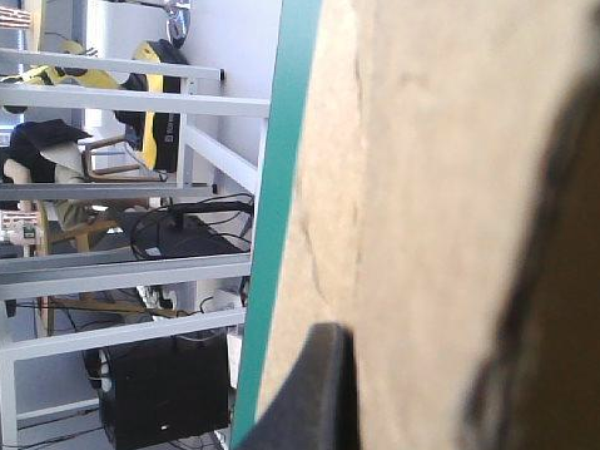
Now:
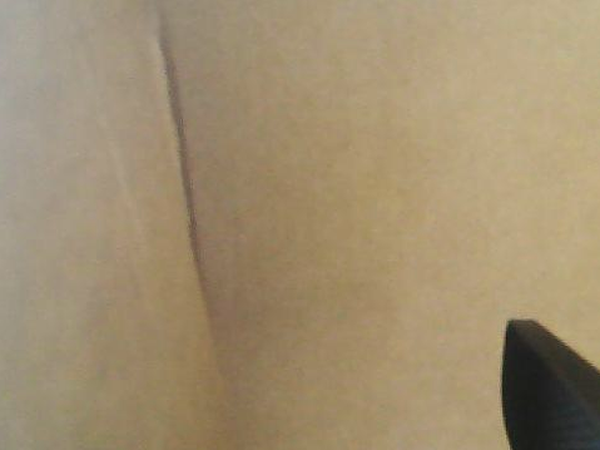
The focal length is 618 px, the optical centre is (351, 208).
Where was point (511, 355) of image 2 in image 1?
on the gripper
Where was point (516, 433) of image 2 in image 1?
on the gripper
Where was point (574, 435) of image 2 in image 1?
on the gripper
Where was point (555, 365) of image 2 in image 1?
on the gripper
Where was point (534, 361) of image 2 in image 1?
on the gripper
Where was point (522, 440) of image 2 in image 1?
on the gripper
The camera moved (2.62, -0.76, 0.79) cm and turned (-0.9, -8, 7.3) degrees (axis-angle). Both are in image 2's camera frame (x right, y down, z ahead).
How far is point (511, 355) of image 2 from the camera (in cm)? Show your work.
Match in image 1: it moves with the camera, so can't triangulate
Estimated depth ≈ 11.3 cm
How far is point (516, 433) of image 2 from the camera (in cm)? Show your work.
Match in image 1: it moves with the camera, so can't triangulate
Estimated depth ≈ 11.2 cm
